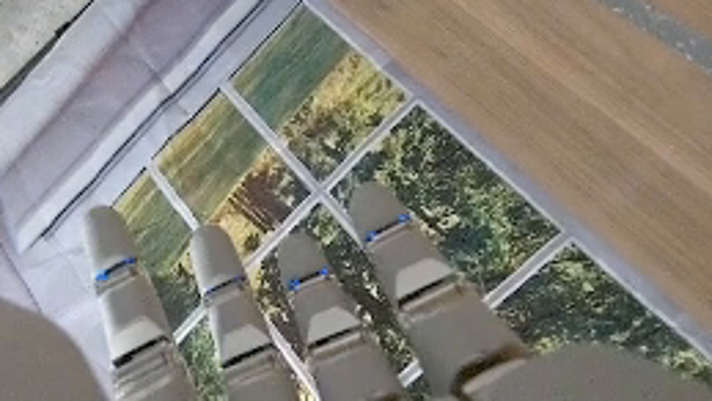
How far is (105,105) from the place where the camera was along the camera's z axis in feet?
2.65

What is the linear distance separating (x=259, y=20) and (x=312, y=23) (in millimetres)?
71

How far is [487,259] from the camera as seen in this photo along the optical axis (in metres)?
0.62

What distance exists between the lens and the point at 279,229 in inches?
26.71

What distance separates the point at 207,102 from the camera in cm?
76.4

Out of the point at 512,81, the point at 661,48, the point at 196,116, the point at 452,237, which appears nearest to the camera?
the point at 661,48

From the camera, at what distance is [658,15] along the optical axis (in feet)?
1.19

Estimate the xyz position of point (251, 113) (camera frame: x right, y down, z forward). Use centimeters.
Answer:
(-12.8, -9.3, 74.0)

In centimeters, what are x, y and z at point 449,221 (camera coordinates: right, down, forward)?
(8.4, 2.2, 63.8)

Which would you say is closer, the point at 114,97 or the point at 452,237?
the point at 452,237

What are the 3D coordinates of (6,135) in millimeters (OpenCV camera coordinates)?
(-517, -94, 842)

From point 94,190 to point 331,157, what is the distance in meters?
0.32

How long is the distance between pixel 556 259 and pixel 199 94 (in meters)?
0.44

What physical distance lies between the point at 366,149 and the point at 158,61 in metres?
0.32

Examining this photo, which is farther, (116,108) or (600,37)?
(116,108)

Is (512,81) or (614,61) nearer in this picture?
(614,61)

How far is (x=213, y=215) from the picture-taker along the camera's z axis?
0.70 metres

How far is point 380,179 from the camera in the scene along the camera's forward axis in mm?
671

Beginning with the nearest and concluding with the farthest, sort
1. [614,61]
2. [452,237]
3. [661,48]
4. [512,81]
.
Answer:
[661,48], [614,61], [512,81], [452,237]

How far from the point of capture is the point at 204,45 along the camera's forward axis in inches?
31.40

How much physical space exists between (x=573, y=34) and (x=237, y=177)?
0.40m

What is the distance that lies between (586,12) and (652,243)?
0.20 metres

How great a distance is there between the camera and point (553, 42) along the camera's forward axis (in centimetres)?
45.0
